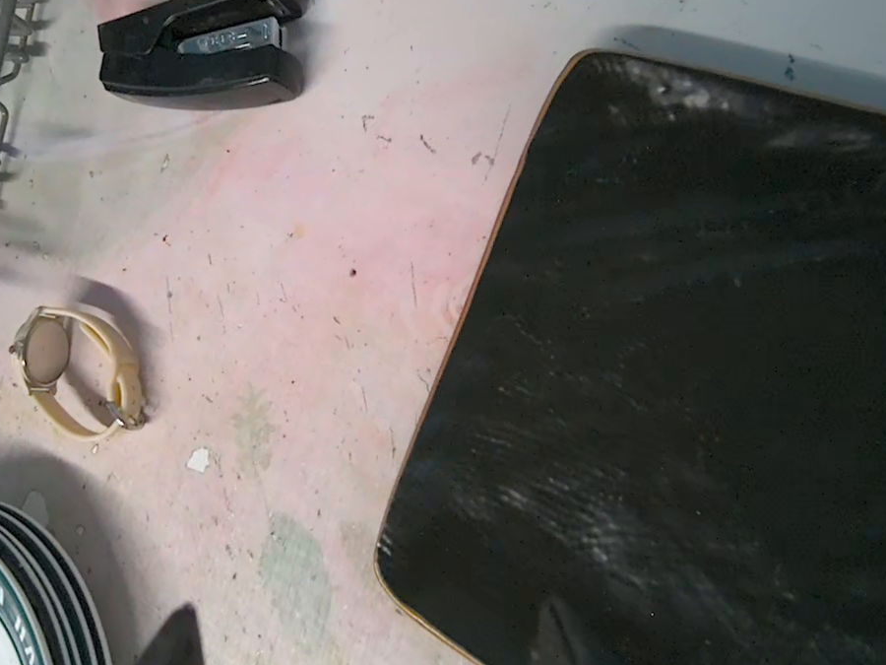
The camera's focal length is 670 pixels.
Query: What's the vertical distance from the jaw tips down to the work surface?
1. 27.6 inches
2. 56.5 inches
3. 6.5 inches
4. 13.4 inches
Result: 3. 6.5 inches
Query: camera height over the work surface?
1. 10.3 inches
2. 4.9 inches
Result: 1. 10.3 inches
